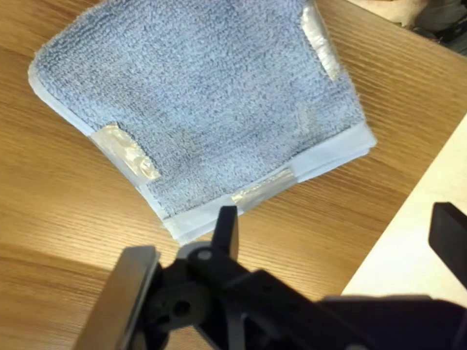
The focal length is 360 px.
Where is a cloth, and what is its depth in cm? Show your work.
Location: (197, 74)
Edges: (97, 145), (310, 40)
Size in pixels = √((310 − 97)² + (145 − 40)²) = 237 px
True size ≈ 16.6 cm
Distance from the camera = focal length × true size / size in pixels = 360 × 16.6 / 237 = 25.2 cm
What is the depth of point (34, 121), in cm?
26.6
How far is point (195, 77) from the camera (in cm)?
24.0
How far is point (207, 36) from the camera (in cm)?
22.9
